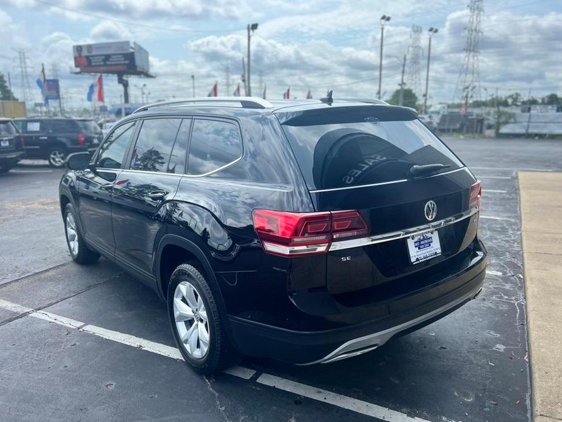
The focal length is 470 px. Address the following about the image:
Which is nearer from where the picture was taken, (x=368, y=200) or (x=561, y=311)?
(x=368, y=200)

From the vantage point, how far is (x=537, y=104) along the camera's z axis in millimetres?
80007

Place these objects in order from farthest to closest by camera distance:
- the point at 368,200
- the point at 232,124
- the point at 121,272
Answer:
the point at 121,272, the point at 232,124, the point at 368,200

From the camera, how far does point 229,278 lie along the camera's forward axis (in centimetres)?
275

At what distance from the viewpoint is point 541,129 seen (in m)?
34.8

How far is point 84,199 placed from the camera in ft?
16.1

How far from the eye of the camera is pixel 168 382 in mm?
3153

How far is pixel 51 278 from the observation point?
17.0ft

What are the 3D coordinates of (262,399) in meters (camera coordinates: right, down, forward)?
(-0.12, 1.18, 2.96)

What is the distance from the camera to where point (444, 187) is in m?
2.98

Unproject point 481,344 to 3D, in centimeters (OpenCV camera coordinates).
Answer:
(154, 103, 364)

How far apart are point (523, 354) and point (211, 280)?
7.79ft

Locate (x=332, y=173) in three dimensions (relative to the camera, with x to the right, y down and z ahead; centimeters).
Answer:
(29, -21, 261)

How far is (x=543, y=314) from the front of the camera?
4037 mm

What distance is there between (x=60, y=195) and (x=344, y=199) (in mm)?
4466

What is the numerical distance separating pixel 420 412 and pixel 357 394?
0.39 meters

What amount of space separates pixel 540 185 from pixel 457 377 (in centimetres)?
938

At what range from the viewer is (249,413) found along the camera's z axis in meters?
2.82

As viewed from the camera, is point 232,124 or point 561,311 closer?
point 232,124

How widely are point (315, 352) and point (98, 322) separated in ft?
7.75

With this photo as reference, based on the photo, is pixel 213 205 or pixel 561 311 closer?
pixel 213 205

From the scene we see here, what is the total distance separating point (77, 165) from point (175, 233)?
2532mm

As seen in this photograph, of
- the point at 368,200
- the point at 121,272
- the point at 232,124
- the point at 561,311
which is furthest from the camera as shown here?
the point at 121,272
